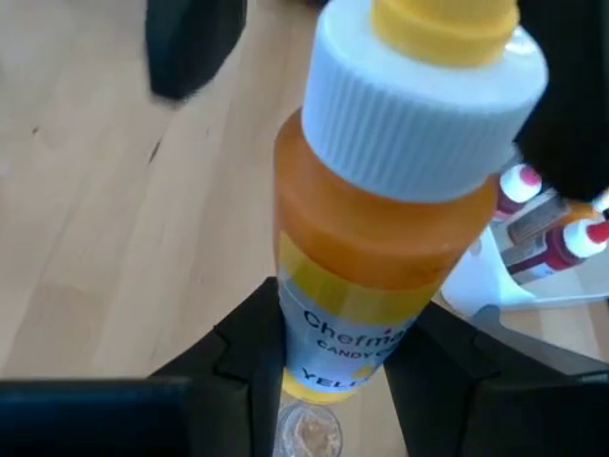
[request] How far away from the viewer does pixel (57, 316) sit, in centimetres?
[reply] 26 centimetres
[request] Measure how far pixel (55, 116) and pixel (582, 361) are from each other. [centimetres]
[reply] 46 centimetres
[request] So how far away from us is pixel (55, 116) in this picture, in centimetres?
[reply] 32 centimetres
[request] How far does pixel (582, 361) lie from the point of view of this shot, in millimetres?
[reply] 320 millimetres
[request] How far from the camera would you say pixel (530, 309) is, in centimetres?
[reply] 39 centimetres
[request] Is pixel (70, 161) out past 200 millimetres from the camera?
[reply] yes
